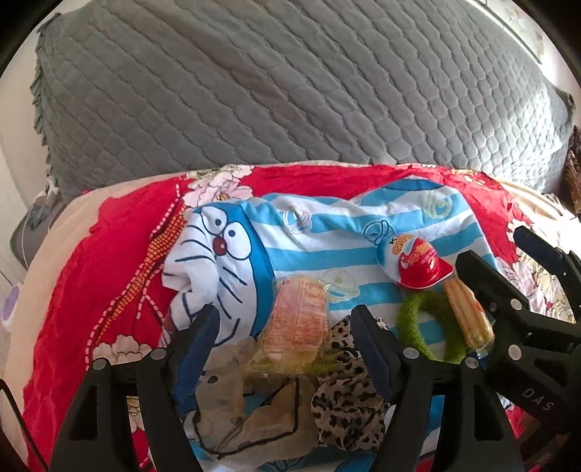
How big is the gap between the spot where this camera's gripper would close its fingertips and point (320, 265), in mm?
93

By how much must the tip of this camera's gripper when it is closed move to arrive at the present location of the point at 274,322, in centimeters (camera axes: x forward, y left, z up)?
(0.4, 0.8, -1.1)

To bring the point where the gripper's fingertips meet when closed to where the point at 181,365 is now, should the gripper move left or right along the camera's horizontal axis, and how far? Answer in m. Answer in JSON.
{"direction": "left", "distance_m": 0.038}

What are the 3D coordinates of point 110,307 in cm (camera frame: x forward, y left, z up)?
(17.3, 18.2, -6.1)

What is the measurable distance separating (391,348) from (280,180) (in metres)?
0.279

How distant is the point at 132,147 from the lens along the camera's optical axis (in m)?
0.341

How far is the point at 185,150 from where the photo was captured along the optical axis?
369 millimetres

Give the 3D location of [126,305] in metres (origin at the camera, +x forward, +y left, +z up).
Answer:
(0.179, 0.161, -0.057)

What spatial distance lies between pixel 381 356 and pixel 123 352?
0.204 metres

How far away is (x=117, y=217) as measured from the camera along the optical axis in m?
0.263

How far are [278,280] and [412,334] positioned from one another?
12.8 cm

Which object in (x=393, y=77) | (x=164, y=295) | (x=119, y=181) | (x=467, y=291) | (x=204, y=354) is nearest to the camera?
(x=204, y=354)

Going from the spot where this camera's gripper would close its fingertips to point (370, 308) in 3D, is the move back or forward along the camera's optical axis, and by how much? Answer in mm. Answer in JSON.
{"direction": "forward", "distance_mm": 51}

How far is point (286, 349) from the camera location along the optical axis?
0.400 feet

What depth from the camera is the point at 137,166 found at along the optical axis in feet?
1.204

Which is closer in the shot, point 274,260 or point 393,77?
point 274,260

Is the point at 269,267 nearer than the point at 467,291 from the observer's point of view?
No

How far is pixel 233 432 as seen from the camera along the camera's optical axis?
9.1cm

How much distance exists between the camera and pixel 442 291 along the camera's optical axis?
0.163 m

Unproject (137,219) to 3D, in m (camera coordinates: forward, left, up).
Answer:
(0.256, 0.204, 0.040)

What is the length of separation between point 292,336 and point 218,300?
0.089 metres

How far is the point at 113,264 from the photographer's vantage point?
21.0 centimetres

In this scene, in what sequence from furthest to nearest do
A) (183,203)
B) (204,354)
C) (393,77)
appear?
(393,77) > (183,203) > (204,354)

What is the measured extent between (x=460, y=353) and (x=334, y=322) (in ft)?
0.382

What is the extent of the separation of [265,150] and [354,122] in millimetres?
178

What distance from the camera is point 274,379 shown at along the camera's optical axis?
118 mm

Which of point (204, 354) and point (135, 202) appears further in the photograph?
point (135, 202)
